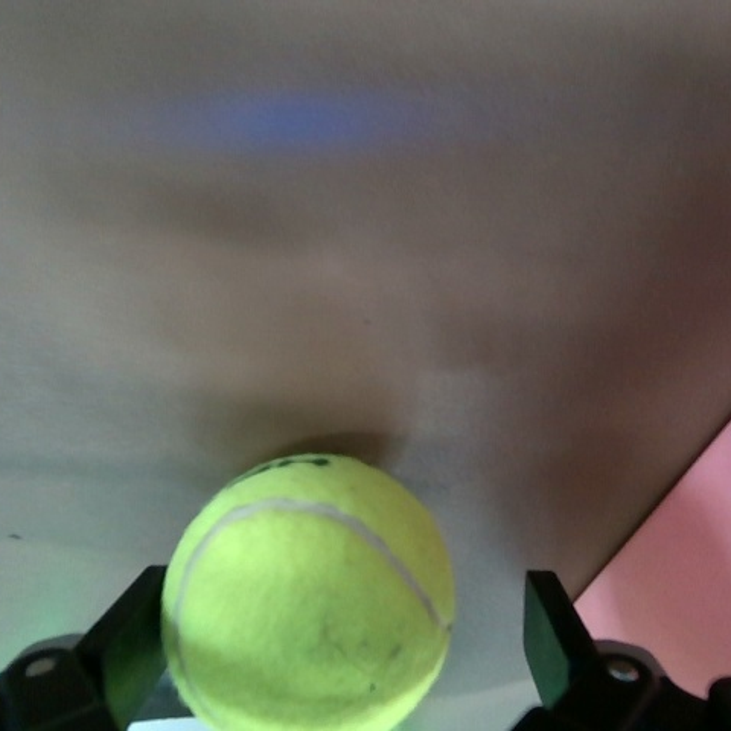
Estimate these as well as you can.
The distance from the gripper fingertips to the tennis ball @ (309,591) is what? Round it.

About 5 cm.

